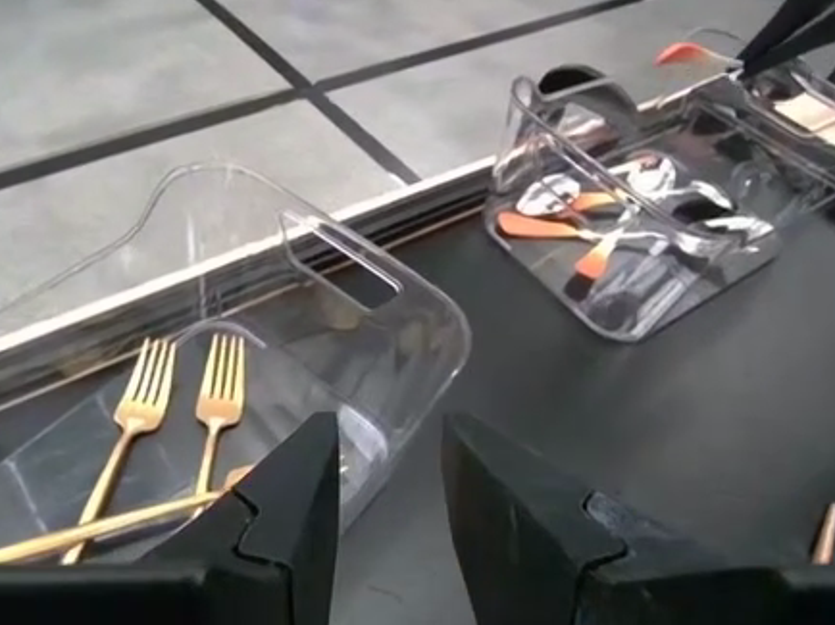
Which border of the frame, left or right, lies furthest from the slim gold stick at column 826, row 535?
Left

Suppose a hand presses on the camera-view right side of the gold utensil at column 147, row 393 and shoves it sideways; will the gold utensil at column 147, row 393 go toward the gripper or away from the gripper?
Away from the gripper

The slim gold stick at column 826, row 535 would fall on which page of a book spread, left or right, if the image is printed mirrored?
Left

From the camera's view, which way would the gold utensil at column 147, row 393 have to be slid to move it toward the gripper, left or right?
Right

